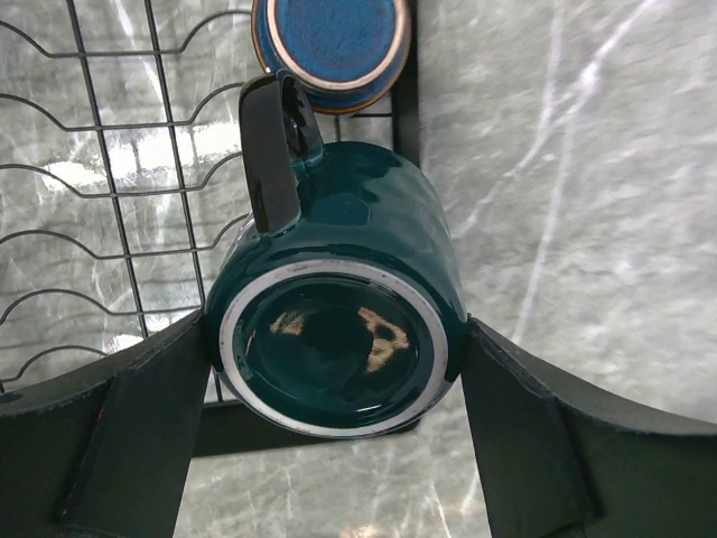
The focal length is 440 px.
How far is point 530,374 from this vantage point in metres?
0.093

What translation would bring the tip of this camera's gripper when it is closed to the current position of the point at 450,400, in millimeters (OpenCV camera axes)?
(79, 83, 191)

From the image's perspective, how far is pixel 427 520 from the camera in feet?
1.224

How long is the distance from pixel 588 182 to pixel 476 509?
285 millimetres

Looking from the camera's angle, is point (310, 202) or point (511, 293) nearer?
point (310, 202)

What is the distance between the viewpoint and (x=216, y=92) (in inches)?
9.97

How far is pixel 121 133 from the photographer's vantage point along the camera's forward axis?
0.254 metres

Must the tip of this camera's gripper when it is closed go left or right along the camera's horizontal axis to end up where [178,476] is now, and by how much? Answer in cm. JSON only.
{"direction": "left", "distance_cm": 4.2}

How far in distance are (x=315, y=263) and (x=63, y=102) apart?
224mm

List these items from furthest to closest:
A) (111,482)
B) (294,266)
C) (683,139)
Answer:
(683,139) → (294,266) → (111,482)

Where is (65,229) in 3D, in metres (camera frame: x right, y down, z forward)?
(-0.178, -0.026, 0.265)

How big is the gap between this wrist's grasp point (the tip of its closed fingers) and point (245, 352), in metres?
0.034

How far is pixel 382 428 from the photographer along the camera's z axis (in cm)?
14.3

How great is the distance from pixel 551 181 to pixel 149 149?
261mm

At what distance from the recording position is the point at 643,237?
0.323 m

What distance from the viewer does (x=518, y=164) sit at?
29.4 cm

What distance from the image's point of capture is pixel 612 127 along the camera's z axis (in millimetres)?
296

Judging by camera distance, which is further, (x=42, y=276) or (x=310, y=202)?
(x=42, y=276)

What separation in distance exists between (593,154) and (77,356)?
375 millimetres

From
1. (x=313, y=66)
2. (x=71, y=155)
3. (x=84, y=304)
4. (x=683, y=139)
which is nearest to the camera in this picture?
(x=313, y=66)

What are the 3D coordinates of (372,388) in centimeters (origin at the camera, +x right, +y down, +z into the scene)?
(0.5, 3.7, 13.8)

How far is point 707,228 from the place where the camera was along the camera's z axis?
1.080 ft

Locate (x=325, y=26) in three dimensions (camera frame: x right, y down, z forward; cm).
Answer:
(-1.2, -9.1, 16.2)

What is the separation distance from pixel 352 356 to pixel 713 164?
0.334 m

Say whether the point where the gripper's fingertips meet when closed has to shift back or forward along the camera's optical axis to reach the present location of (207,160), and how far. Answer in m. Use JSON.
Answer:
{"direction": "forward", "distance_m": 0.116}

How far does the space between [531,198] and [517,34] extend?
105 millimetres

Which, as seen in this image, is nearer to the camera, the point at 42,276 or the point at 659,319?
the point at 42,276
